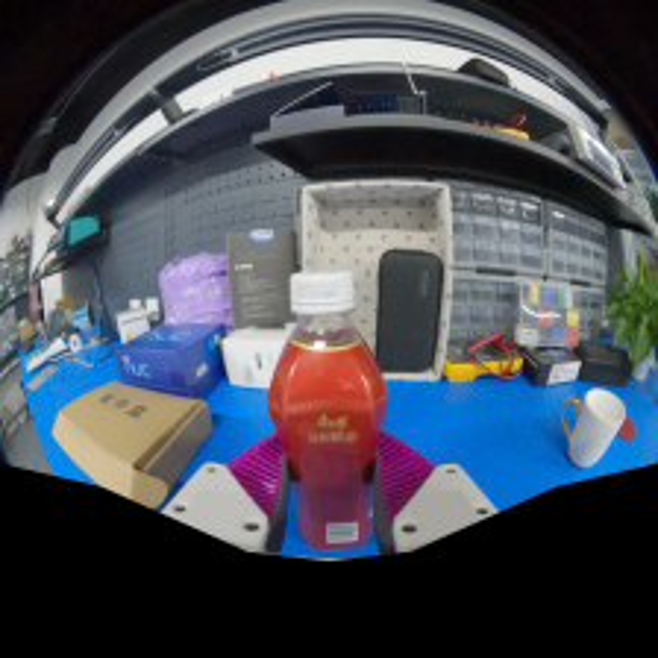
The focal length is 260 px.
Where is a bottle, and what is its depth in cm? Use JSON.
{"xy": [327, 400], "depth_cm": 9.5}
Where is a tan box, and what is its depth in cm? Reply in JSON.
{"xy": [133, 442], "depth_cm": 19.6}
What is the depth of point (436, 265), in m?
0.384
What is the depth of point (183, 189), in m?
0.711
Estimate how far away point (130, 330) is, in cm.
75.0
